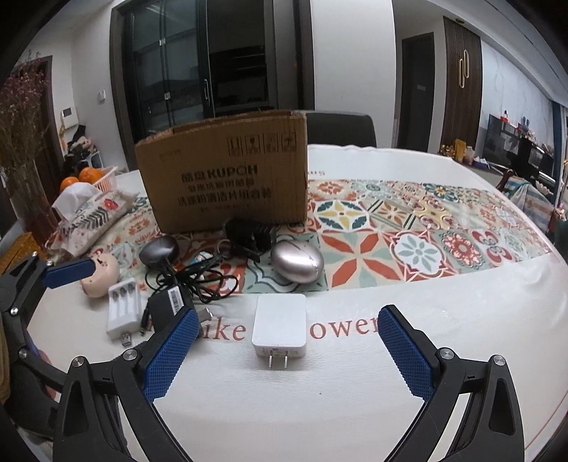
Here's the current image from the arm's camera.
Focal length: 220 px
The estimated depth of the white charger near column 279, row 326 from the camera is 0.168 m.
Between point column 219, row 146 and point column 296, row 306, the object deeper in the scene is point column 219, row 146.
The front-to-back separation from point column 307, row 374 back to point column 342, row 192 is 0.239 m.
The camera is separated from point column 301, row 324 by 0.168 m.
